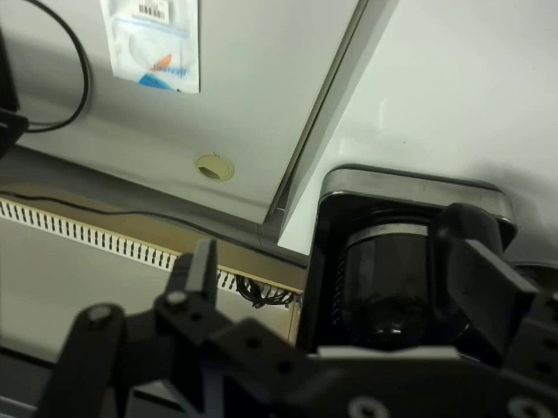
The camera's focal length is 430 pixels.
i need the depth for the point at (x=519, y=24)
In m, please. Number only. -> 0.348
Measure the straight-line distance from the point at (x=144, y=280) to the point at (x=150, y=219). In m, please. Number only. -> 0.118
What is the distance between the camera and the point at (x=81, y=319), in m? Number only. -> 0.103
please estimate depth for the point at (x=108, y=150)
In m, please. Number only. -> 0.805
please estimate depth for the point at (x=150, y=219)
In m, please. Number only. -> 0.738
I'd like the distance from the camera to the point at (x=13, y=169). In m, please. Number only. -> 0.785
